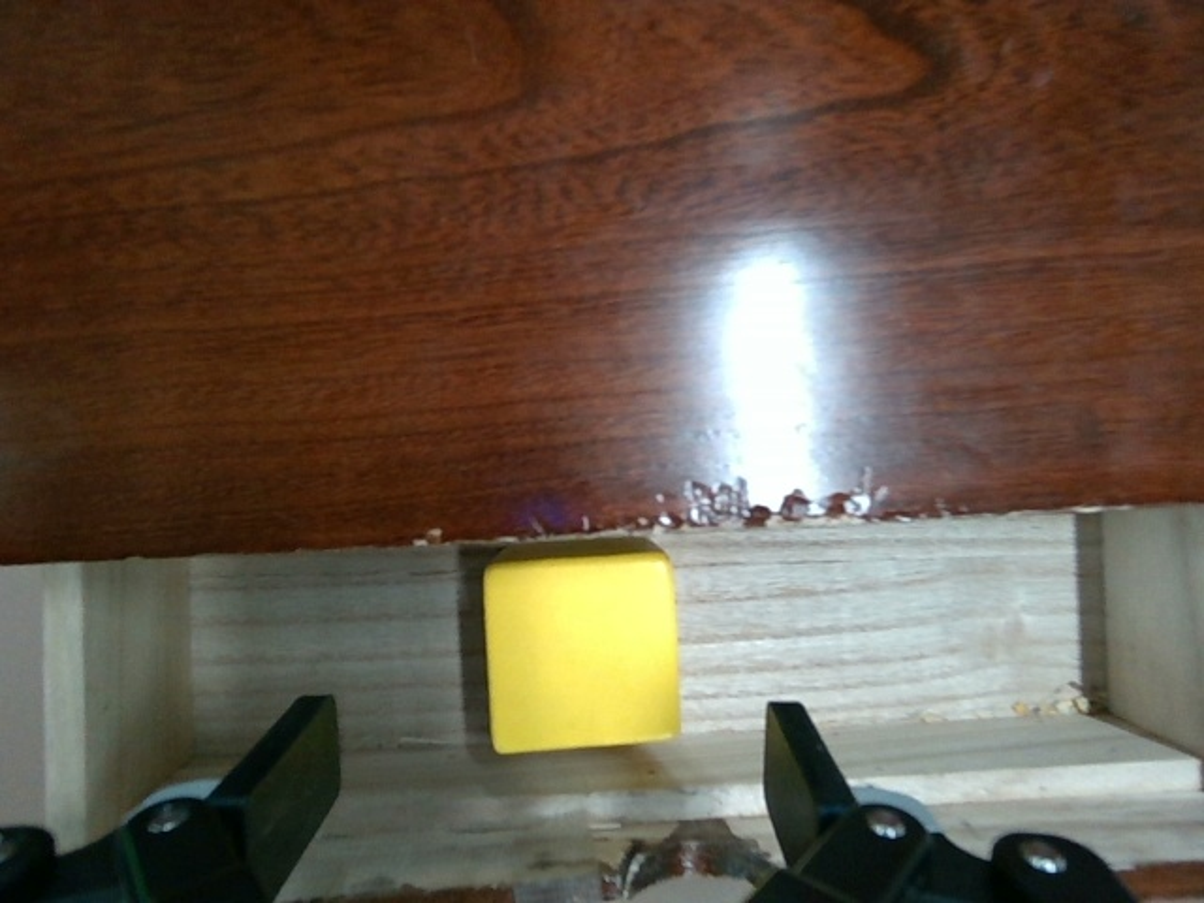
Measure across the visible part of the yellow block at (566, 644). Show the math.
Actual size ≈ 4.8 cm
Opposite edges: (488, 649), (676, 639)
Size in the image = √((676 - 488)² + (649 - 639)²) = 188 px
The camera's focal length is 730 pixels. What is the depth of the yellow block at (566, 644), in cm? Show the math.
Depth = focal length × actual size / size in the image = 730 × 4.8 / 188 = 18.6 cm
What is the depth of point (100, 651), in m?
0.184
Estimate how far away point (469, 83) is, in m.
0.154
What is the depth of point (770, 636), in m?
0.239
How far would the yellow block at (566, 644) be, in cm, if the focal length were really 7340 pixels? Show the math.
Depth = focal length × actual size / size in the image = 7340 × 4.8 / 188 = 187.4 cm
